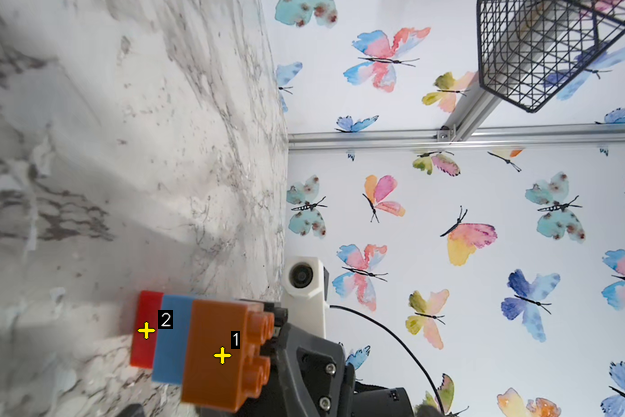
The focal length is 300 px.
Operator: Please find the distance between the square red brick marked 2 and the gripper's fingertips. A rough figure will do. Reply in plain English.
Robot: The distance from the fingertips to the square red brick marked 2 is 76 mm.
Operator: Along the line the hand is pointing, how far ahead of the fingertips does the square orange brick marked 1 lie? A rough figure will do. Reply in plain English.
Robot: The square orange brick marked 1 lies ahead of the gripper tips, along the gripper axis, by 7 mm.
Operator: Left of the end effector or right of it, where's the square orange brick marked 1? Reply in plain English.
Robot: Relative to the end effector, the square orange brick marked 1 falls on the left.
